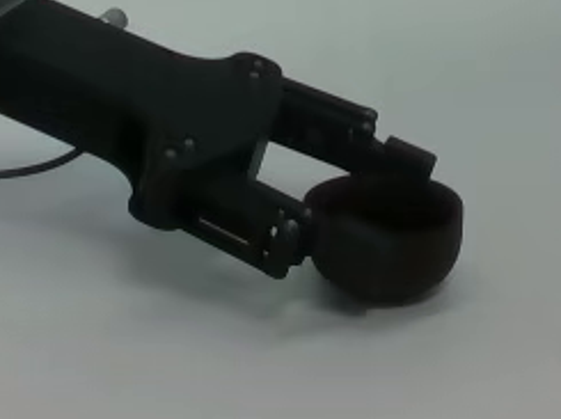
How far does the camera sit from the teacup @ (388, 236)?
0.424 meters.

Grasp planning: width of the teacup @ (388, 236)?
0.048 meters.

